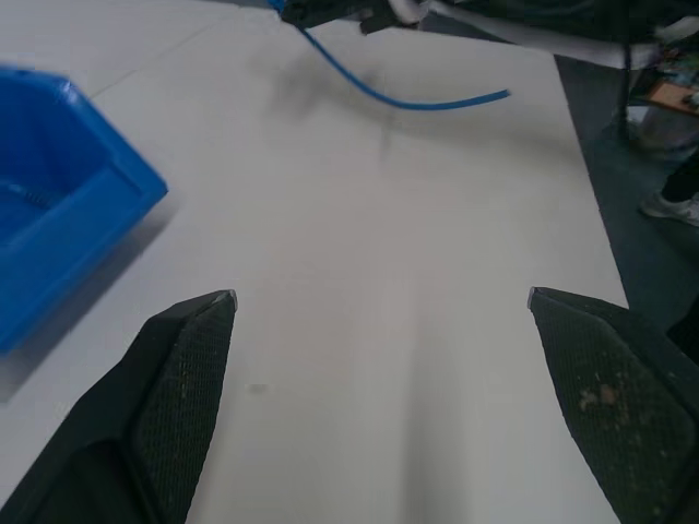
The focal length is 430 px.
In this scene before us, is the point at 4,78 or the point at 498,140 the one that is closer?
the point at 4,78

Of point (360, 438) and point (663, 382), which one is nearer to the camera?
point (663, 382)

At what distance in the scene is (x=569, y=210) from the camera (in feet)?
0.980

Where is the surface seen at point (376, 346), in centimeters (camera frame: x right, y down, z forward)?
(1.2, 3.9, 20.1)

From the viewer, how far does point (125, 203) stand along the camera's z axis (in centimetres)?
20.5

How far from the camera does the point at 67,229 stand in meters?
0.181

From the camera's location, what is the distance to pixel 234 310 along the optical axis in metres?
0.103

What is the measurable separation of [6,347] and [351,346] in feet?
0.447

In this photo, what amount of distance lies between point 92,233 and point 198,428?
0.150 metres

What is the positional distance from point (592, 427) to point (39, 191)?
11.31 inches

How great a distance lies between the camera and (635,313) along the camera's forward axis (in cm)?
7.6

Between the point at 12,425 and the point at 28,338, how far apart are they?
42 millimetres

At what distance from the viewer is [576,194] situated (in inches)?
12.29

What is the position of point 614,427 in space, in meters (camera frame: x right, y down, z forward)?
(0.044, 0.027, 0.071)

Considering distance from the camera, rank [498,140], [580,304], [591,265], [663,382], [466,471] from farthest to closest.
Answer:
[498,140] > [591,265] > [466,471] > [580,304] > [663,382]

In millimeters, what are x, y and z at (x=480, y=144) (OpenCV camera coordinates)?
(105, -97, 349)

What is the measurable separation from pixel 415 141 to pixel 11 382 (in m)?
0.296

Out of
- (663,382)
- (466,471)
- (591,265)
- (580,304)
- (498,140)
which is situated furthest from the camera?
(498,140)

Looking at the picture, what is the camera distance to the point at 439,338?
0.206m

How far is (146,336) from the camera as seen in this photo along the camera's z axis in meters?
0.073

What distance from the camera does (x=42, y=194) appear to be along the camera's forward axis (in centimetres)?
24.5

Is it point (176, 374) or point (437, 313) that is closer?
point (176, 374)
